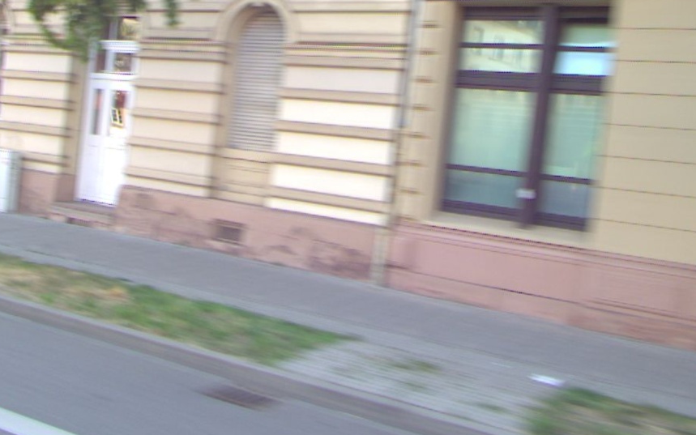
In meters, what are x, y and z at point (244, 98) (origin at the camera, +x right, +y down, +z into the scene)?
(-1.56, -1.71, 11.81)

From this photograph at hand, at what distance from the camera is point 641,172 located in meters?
8.76

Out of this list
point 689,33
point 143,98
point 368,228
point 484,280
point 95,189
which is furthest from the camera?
point 95,189

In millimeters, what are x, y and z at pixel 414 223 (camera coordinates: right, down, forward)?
(813, 62, 10064)

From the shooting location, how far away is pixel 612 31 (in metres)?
9.50

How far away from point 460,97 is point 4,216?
7700 millimetres

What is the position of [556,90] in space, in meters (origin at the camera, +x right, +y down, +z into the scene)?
(2.44, -1.45, 9.55)

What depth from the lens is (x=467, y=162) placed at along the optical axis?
10.2 metres

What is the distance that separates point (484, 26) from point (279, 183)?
3.41 m

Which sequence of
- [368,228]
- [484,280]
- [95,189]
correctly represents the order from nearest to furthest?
1. [484,280]
2. [368,228]
3. [95,189]

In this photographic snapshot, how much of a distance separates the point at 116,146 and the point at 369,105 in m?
4.98

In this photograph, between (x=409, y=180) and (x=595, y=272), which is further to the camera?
(x=409, y=180)

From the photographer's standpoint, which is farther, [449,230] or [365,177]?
[365,177]

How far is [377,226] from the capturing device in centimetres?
1037

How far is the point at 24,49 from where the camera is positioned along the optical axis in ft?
44.1

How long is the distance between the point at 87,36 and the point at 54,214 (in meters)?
3.28

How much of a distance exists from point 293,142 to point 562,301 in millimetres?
4110

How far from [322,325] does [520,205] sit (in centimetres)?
315

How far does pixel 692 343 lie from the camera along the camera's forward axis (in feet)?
27.6

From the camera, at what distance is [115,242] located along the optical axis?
37.8 ft

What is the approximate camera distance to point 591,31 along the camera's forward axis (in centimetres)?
965

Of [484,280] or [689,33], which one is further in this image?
[484,280]

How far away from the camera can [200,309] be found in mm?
7674
